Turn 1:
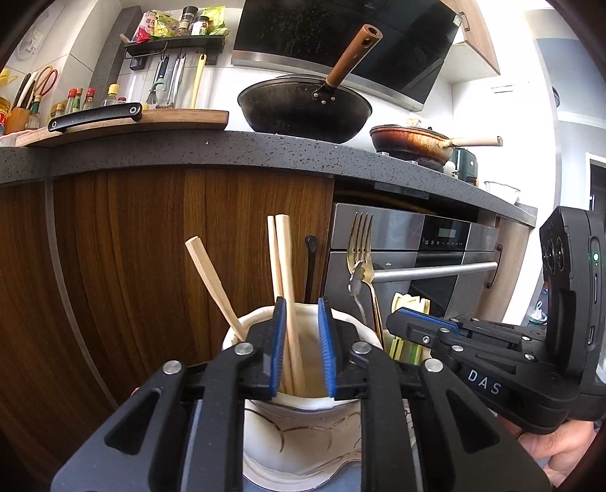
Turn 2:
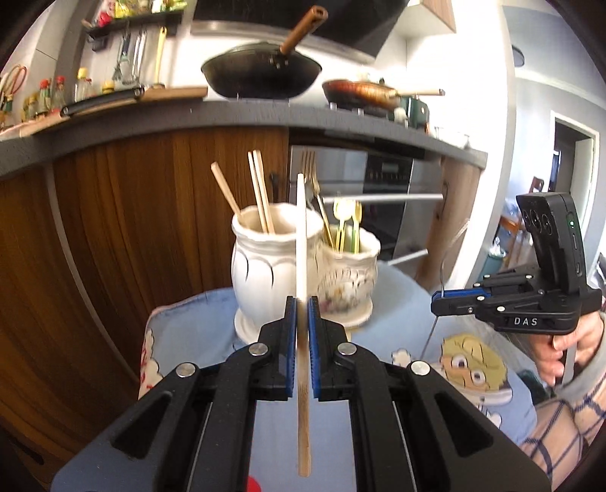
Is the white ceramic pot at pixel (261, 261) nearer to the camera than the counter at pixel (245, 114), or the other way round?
white ceramic pot
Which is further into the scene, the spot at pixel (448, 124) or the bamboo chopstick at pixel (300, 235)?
spot at pixel (448, 124)
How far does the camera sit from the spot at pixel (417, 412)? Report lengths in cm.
5.1
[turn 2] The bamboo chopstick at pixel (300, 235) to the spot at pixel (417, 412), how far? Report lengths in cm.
12.6
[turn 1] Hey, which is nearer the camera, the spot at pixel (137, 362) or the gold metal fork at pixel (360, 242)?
gold metal fork at pixel (360, 242)
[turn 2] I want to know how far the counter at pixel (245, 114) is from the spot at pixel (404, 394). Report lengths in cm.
39.7
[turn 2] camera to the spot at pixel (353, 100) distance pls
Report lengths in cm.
69.3
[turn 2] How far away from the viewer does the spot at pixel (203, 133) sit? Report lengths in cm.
33.3
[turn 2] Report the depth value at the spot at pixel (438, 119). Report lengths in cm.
97.6
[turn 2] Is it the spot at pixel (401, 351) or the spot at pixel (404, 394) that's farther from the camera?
spot at pixel (401, 351)
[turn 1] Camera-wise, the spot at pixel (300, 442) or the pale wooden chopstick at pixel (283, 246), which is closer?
spot at pixel (300, 442)
